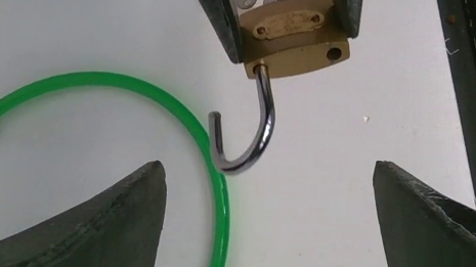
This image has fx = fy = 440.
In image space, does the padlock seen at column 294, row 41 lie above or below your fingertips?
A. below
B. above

B

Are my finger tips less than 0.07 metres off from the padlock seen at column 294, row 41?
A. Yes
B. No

A

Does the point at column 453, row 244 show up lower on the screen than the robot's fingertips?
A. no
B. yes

B

